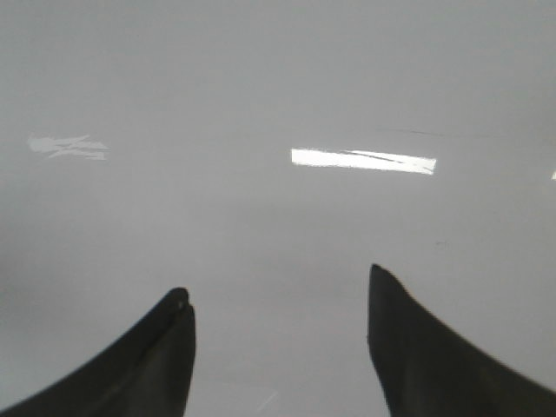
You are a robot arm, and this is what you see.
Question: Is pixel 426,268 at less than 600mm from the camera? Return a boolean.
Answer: true

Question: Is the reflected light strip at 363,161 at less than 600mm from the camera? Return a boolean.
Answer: true

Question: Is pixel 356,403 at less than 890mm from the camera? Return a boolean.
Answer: true

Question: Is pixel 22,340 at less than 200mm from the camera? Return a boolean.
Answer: false

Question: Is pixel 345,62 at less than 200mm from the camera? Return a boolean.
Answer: false

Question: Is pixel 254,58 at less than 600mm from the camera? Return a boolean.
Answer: true

